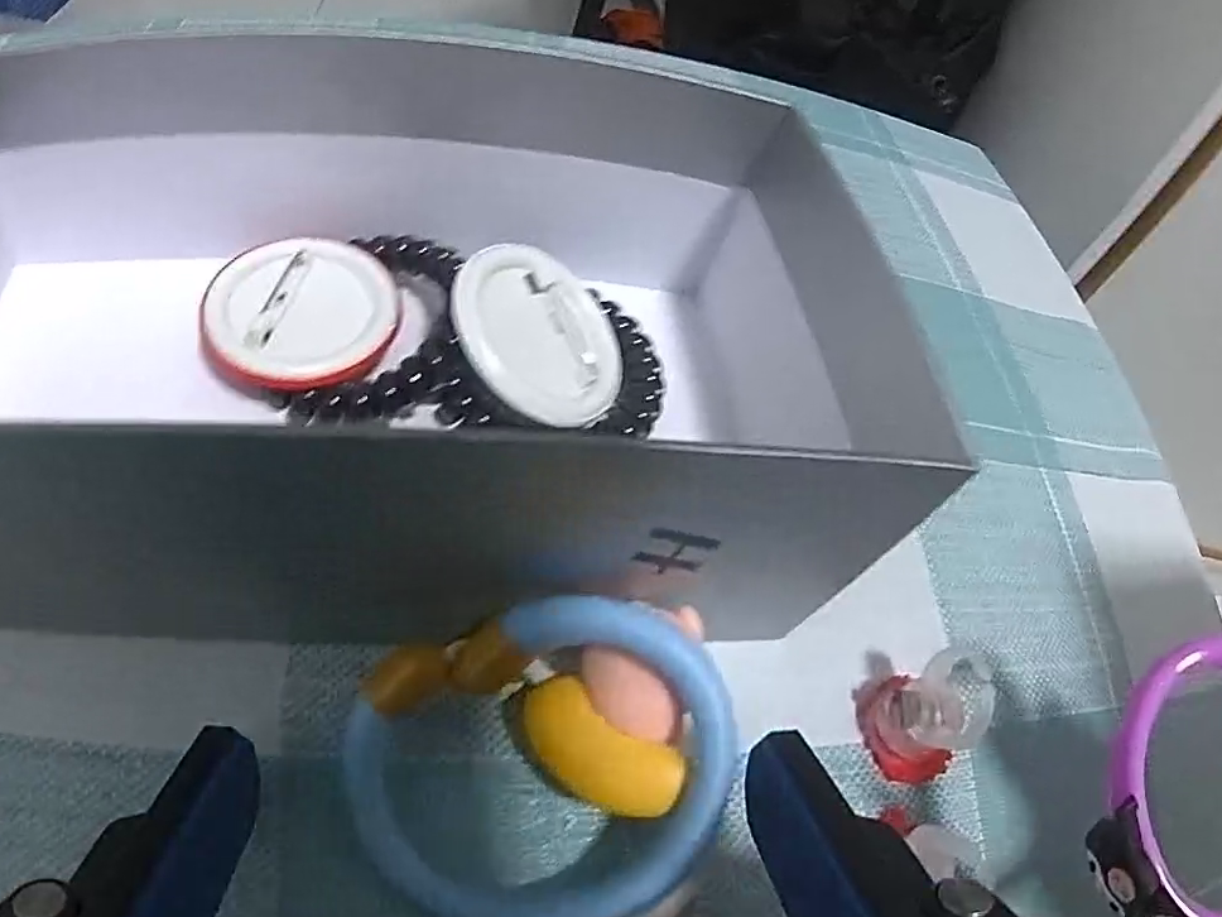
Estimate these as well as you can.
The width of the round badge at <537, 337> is 4.2 cm.
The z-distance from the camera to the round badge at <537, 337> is 15.4 cm.
